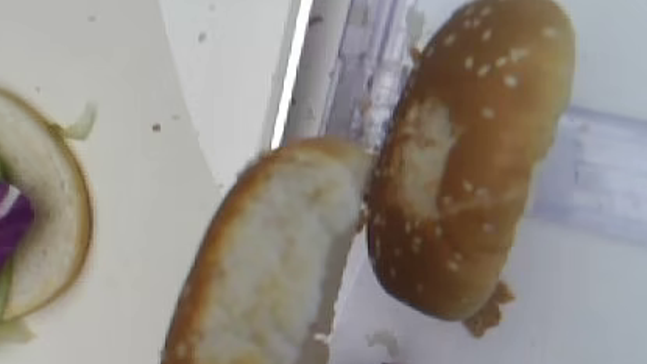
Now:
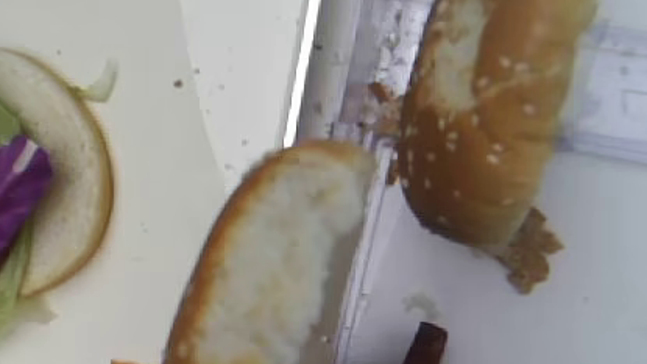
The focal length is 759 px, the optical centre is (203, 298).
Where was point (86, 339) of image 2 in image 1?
[66, 359]
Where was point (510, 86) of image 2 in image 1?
[471, 208]
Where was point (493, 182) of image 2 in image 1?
[453, 284]
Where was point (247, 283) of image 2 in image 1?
moved
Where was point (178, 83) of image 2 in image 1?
[156, 127]
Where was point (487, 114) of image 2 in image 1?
[449, 229]
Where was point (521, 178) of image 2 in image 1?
[478, 284]
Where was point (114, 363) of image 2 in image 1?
out of view
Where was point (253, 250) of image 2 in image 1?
moved
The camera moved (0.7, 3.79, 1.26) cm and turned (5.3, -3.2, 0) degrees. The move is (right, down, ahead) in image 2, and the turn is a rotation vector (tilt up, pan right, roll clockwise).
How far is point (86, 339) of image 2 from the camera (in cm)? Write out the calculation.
Same point in image 1: (66, 359)
Lens distortion: small
Corrected for the turn = (66, 359) rotated by (-5.3, 3.2, 0) degrees = (108, 430)
Parallax in y = 430 - 339 = 91 px
Pixels from centre = 430 - 298 = 132 px
Depth = (focal length * move down - pixels from centre * move ahead) / parallax = (759 * 3.79 - 132 * 1.26) / 91 = (2876.61 - 166.32) / 91 = 2710.29 / 91 = 29.8 cm
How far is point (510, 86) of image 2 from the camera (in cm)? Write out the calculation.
Same point in image 1: (471, 208)
Lens distortion: small
Corrected for the turn = (471, 208) rotated by (-5.3, 3.2, 0) degrees = (518, 277)
Parallax in y = 277 - 86 = 191 px
Pixels from centre = 277 - 298 = -21 px
Depth = (focal length * move down - pixels from centre * move ahead) / parallax = (759 * 3.79 - (-21) * 1.26) / 191 = (2876.61 - (-26.46)) / 191 = 2903.07 / 191 = 15.2 cm
